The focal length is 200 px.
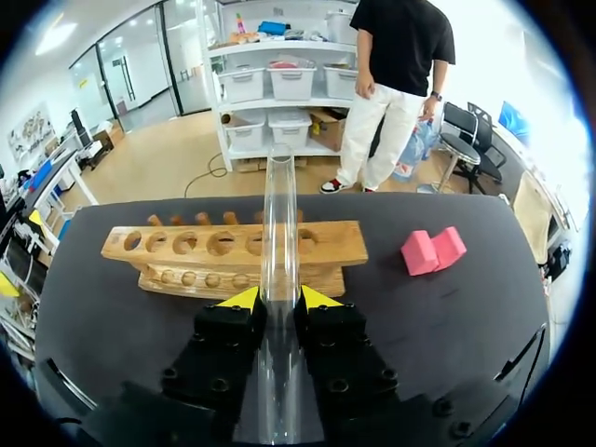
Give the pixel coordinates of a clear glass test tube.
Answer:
(277, 215)

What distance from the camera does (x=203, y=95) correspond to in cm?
255.6

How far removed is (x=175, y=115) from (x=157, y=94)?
113.3 centimetres

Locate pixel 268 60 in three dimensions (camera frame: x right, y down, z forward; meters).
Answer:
(-0.141, -1.280, 1.241)

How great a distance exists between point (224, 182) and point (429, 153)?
2.10 meters

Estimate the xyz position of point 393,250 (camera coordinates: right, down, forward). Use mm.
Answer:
(137, 44, 223)

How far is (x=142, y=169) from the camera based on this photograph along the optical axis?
1.75m

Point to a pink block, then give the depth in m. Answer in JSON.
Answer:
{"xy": [429, 249], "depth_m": 0.178}

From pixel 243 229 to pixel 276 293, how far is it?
0.07 meters

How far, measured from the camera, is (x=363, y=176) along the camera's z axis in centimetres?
132.0

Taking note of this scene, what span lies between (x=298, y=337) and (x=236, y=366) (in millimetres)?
43

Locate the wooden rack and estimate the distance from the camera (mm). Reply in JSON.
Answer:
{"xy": [233, 252], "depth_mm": 133}

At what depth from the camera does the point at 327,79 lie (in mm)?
1037

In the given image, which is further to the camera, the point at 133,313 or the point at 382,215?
the point at 382,215

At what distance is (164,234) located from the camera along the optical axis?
0.478 feet

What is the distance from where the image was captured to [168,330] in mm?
161

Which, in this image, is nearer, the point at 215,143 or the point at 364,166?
the point at 364,166

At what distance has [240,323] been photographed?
69mm

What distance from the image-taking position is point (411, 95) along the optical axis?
663 millimetres

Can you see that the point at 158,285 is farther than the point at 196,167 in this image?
No
